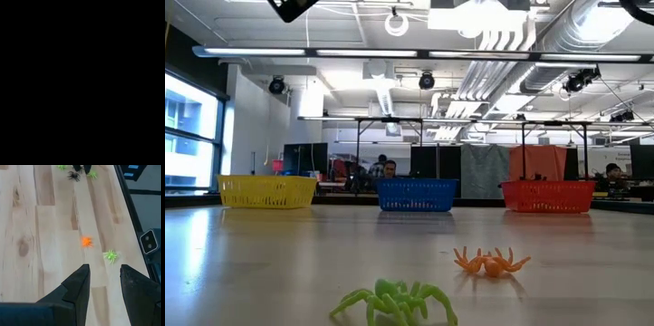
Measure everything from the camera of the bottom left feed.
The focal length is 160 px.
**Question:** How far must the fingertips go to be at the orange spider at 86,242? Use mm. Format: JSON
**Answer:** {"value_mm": 226}

